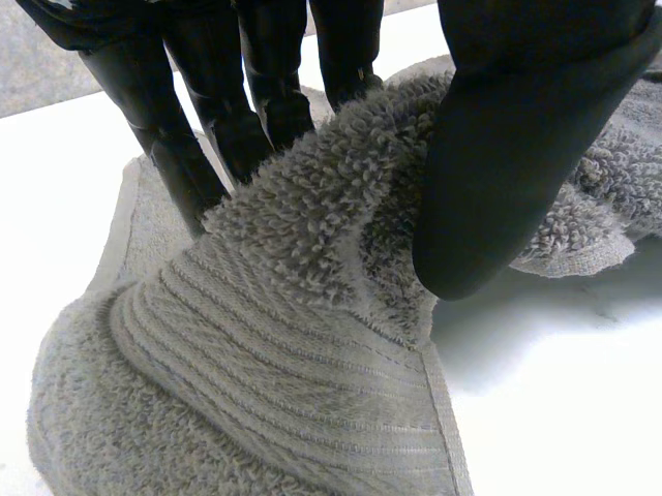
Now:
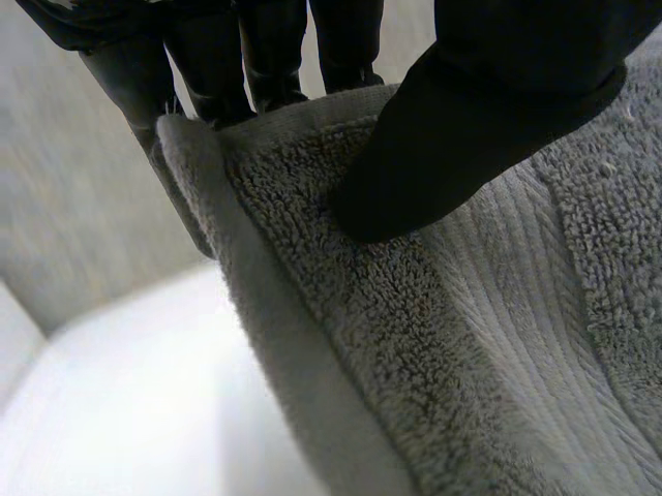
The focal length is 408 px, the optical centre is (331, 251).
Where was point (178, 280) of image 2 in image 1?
out of view
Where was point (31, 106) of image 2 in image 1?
out of view
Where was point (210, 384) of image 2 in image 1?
out of view
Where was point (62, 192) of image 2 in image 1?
out of view
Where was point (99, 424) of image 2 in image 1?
out of view
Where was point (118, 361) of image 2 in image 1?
out of view
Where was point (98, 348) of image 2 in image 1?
out of view
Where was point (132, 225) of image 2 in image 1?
out of view
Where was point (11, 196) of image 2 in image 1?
out of view
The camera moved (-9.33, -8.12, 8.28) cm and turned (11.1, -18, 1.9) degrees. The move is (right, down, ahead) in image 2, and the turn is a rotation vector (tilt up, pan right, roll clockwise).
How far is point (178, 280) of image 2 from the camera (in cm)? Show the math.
Same point in image 1: out of view, so can't triangulate
Depth by eye ≈ 60.8 cm
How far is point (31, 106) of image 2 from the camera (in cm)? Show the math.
Same point in image 1: out of view, so can't triangulate
Depth by eye ≈ 48.9 cm
